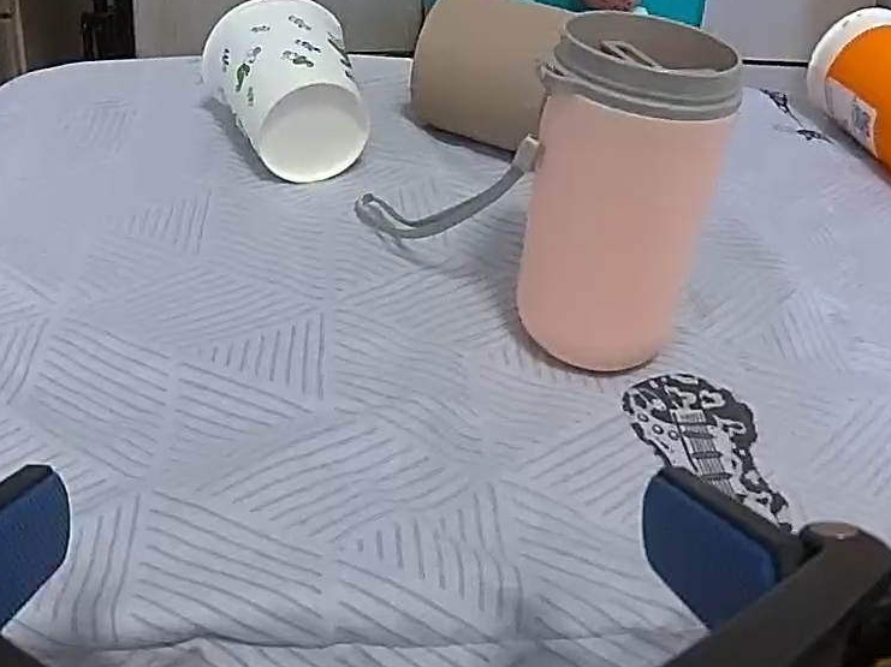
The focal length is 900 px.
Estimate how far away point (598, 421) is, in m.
0.288
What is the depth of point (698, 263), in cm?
37.3
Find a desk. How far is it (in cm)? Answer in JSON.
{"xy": [214, 389], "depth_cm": 29.2}
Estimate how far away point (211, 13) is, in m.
1.046
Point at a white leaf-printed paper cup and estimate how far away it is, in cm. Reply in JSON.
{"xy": [286, 84], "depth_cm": 39.2}
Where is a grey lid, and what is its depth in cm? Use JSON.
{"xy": [653, 88], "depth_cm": 24.8}
